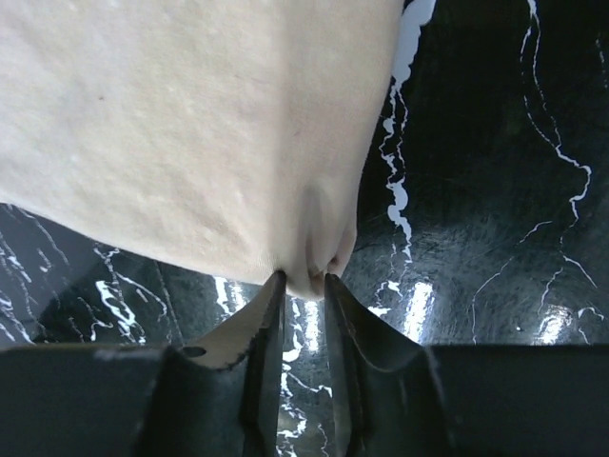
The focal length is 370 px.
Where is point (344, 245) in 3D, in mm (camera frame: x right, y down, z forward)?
(15, 5, 150)

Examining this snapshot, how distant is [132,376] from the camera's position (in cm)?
3.2

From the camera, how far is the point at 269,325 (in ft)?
0.30

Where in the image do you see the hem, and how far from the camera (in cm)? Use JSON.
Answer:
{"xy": [211, 268], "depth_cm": 16.8}

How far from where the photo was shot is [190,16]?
4.64 inches

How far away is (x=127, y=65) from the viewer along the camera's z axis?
0.439 feet

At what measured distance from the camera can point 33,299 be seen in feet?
1.01

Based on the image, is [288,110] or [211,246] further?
[211,246]

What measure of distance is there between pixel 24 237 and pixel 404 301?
256 millimetres

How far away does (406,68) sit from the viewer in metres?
0.11

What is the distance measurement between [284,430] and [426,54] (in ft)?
0.91

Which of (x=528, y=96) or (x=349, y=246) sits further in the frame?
(x=349, y=246)

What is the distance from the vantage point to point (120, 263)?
22.8 centimetres

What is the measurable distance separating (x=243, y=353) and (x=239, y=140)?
86mm

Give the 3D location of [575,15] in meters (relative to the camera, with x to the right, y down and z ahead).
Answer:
(0.066, -0.054, 0.091)

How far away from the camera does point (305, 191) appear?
0.446 feet

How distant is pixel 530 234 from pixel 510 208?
0.041 feet

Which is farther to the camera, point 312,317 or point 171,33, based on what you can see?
point 312,317
